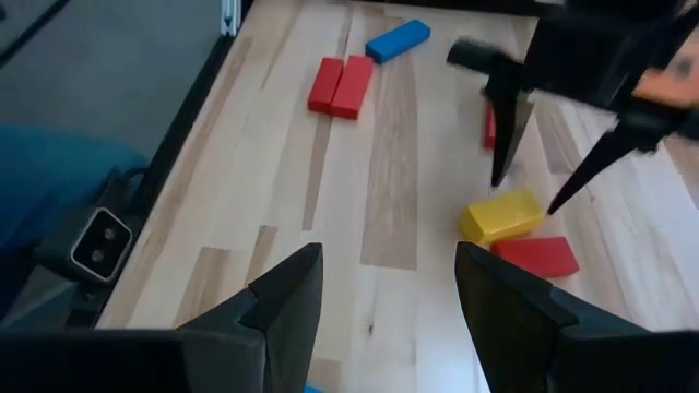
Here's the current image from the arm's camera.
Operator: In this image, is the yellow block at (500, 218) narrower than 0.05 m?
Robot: yes
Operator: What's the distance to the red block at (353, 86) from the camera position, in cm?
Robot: approximately 38.3 cm
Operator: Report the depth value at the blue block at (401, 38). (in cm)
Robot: approximately 43.6 cm
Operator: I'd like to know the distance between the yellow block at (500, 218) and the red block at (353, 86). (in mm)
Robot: approximately 207 mm
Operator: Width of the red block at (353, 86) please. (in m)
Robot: approximately 0.030 m
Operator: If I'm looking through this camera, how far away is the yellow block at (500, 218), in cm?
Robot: approximately 28.0 cm
